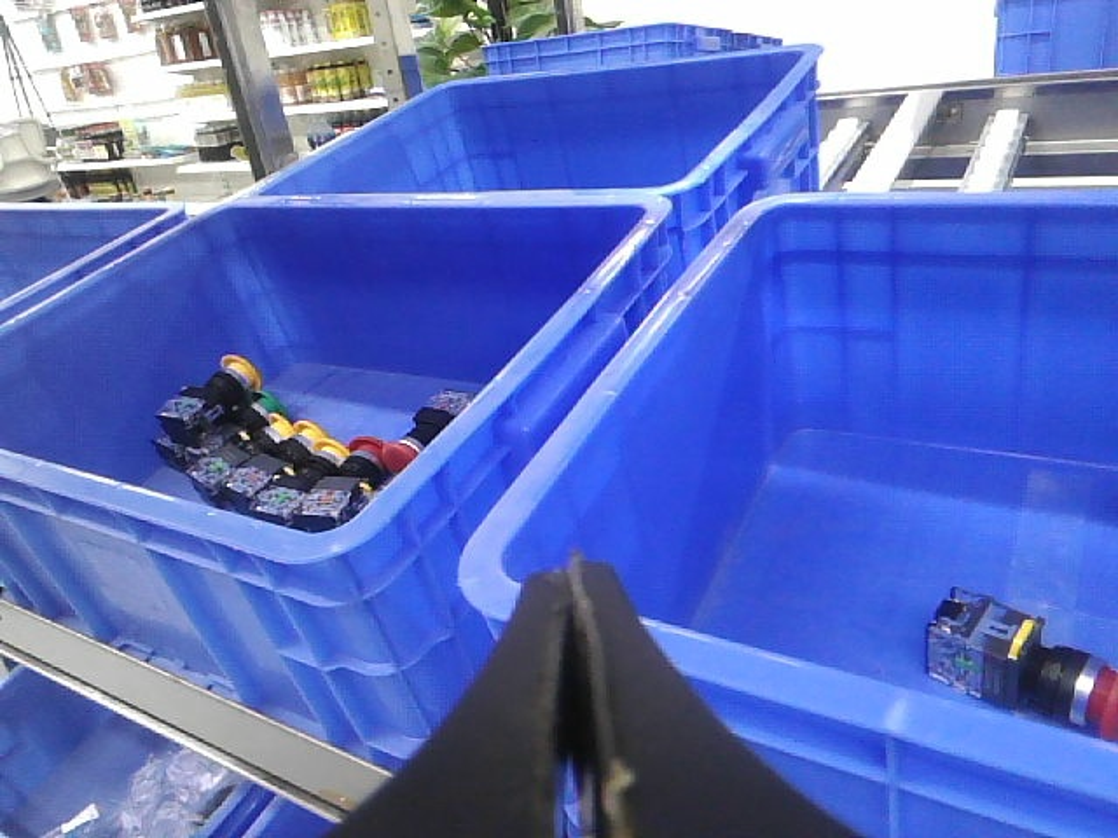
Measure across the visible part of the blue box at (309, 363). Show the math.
Actual size ≈ 34.3 cm
Endpoints: (176, 666), (383, 198)
Apparent size = √((383 - 176)² + (666 - 198)²) = 512 px
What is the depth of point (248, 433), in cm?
66.9
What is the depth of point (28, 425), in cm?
61.5
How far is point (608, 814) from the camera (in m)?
0.07
